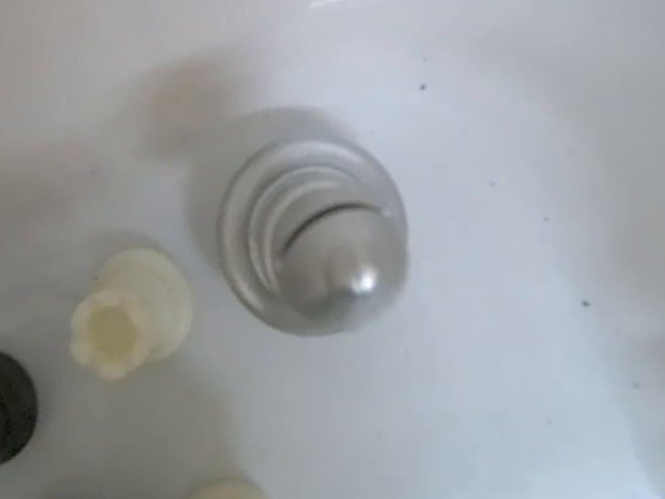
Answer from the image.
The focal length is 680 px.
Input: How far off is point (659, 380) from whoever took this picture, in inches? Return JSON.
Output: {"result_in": 4.7}
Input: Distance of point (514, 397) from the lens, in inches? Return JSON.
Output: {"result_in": 4.7}
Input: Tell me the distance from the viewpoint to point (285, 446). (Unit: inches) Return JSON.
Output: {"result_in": 4.6}
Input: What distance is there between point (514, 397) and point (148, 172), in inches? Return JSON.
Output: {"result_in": 2.8}
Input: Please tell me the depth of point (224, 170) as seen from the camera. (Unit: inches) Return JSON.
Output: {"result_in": 4.3}
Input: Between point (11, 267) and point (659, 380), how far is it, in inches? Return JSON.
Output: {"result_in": 4.2}
